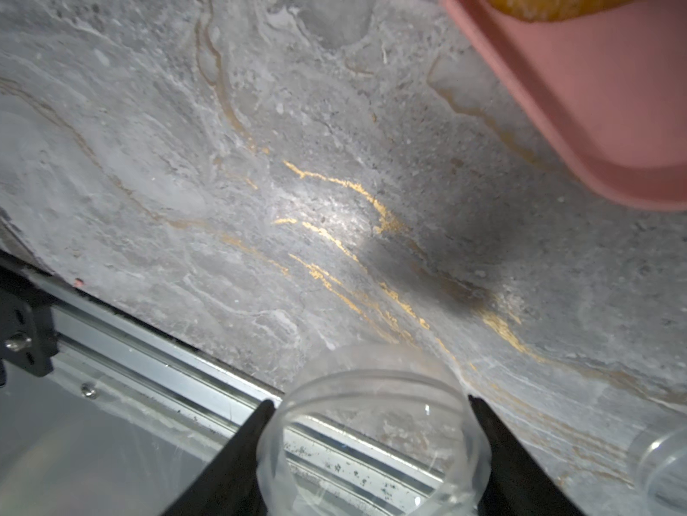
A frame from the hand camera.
Q: Need depth of the pink tray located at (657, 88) from the camera.
(a) 1.8 centimeters (b) 8.1 centimeters (c) 0.9 centimeters (d) 3.9 centimeters
A: (b)
Q: How far is the pink tray laterally from where the fingertips are?
(a) 7.9 centimeters left (b) 7.9 centimeters right
A: (b)
Q: Vertical misalignment, gripper frame, to the pink tray: how much and which way?
(a) 9.0 centimeters up (b) 9.0 centimeters down
A: (a)
